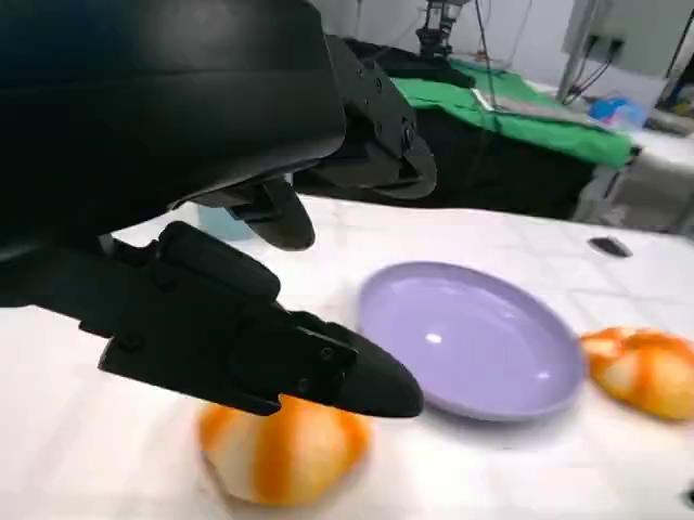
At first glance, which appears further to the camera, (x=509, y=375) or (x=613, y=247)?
(x=613, y=247)

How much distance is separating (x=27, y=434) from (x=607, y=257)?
676mm

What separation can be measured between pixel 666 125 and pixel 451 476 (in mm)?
1607

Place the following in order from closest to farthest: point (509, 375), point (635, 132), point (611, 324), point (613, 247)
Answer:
1. point (509, 375)
2. point (611, 324)
3. point (613, 247)
4. point (635, 132)

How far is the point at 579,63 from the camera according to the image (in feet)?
4.612

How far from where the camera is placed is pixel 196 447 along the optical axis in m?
0.258

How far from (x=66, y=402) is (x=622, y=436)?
39.5 cm

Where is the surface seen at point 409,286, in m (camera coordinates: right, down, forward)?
(0.057, 0.025, 0.435)

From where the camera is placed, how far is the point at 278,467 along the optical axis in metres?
0.222

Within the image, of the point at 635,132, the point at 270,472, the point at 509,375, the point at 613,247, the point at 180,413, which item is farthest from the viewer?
the point at 635,132

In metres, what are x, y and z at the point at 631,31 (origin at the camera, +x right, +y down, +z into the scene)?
(0.803, -0.666, 1.216)

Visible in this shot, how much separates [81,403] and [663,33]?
1.472 m

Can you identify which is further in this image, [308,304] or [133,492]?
[308,304]

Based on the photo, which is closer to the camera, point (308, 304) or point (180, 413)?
point (180, 413)

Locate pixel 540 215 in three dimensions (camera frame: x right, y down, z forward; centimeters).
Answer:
(44.1, -11.0, 100.0)

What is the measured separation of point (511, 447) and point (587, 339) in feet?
0.452

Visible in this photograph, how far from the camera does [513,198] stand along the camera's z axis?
97.9 centimetres

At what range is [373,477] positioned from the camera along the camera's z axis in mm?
261

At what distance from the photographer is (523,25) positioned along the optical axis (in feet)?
6.019

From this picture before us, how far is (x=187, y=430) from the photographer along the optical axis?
0.267 m

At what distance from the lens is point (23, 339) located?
306 mm

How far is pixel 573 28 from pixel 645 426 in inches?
59.69

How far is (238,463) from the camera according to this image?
223 mm
